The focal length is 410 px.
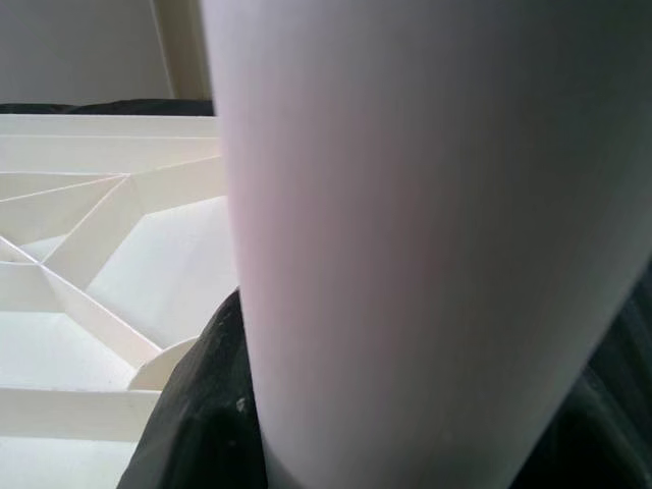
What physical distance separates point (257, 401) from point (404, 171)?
4.0cm

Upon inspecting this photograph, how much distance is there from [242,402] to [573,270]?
4.8cm

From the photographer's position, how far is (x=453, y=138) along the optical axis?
43mm

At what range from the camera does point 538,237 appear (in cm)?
4.8

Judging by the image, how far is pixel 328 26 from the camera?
0.135ft

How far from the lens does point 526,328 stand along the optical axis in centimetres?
5.4

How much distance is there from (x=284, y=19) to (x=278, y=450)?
57 millimetres

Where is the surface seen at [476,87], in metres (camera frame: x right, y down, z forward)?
(0.015, -0.015, 0.041)

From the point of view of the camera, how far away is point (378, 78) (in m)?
0.04

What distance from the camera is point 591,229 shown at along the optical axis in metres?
0.05

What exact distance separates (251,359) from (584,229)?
0.158 ft

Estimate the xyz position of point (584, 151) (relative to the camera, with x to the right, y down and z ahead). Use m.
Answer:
(0.028, -0.009, 0.044)

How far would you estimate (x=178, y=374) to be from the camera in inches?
2.62

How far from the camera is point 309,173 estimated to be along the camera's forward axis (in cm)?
4.8

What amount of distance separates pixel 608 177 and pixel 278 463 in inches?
2.29

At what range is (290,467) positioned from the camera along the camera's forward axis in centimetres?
6.0

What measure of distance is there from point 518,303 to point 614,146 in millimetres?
21

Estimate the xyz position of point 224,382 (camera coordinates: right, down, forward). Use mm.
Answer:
(-15, 21, 60)
